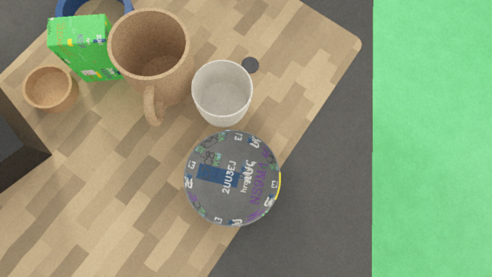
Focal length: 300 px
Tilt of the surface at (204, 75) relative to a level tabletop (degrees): 87
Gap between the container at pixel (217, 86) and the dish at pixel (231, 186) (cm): 0.8
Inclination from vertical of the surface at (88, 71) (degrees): 0
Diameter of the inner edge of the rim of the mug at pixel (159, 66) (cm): 7.3
